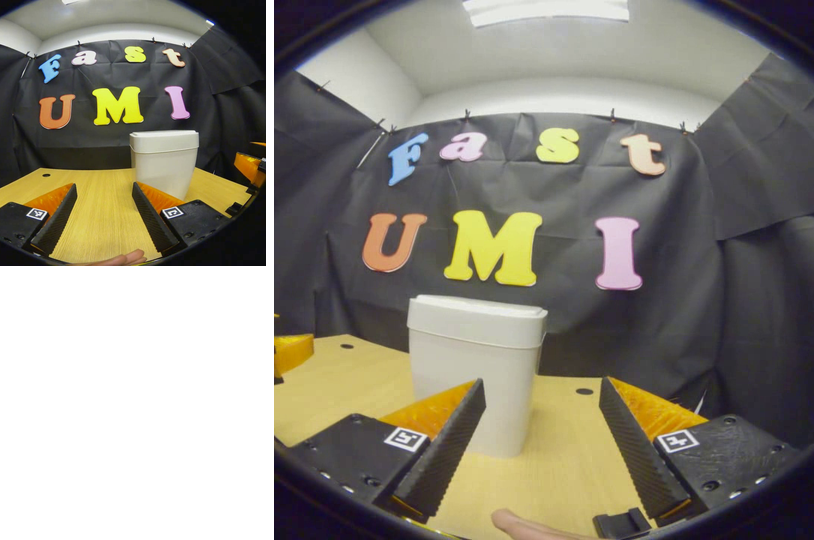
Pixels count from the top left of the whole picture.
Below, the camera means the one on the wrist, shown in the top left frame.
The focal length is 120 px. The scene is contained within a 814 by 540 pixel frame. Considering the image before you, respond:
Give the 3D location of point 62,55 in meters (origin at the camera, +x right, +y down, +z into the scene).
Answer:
(-0.572, -0.821, 0.707)

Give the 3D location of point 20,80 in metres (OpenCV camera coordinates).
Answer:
(-0.931, -0.564, 0.580)

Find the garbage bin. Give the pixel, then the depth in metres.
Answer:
(164,168), 0.282 metres

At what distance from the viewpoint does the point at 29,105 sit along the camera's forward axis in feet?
2.017

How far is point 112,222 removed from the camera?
0.813 ft

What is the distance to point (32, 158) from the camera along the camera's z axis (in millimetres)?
611

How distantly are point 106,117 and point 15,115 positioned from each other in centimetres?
73.5

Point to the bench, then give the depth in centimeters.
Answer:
(100, 206), 32.2 centimeters

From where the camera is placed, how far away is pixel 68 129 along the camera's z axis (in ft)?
2.301

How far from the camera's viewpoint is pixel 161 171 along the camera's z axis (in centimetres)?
28.2

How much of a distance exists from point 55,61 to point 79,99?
516mm

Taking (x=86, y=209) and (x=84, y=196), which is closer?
(x=86, y=209)

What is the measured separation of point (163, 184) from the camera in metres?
0.287

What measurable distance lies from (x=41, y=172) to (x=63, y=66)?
0.953 metres

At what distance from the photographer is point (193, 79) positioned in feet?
2.865

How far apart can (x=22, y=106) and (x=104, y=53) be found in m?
0.862

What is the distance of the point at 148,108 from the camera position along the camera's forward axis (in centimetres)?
83.1

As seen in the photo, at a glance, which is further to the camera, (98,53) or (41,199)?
(98,53)

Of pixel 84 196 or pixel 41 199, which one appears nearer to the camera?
pixel 41 199
